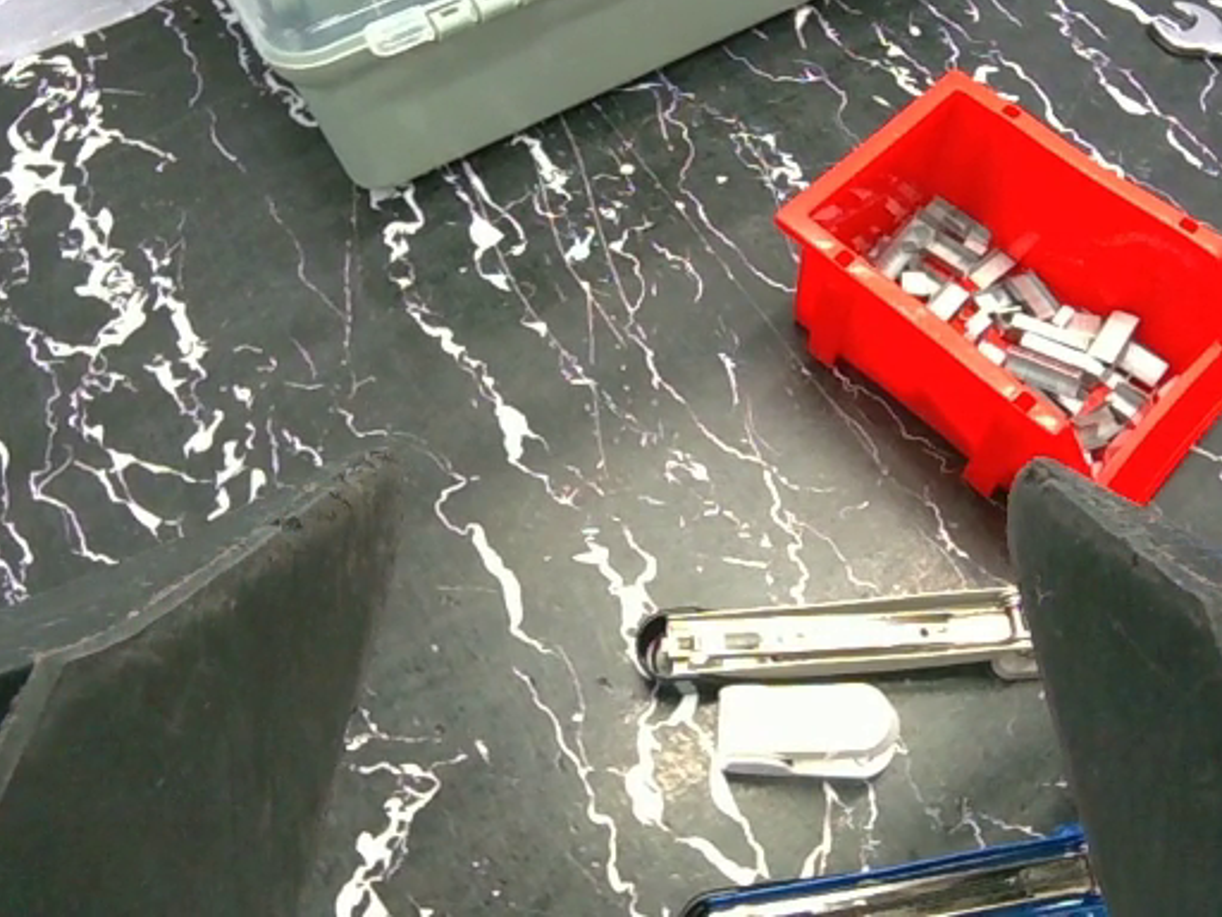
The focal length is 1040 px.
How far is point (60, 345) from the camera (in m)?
0.476
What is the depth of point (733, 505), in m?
0.438
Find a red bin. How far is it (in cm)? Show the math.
Location: (1118, 249)
Edge pixels: (850, 156), (1195, 442)
Size in the image = √((1195 - 850)² + (442 - 156)²) = 448 px
Real size ≈ 18.3 cm
Depth = focal length · real size / size in the image = 1040 · 18.3 / 448 = 42.5 cm
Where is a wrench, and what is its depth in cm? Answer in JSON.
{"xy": [1194, 34], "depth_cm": 58.0}
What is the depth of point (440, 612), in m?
0.413
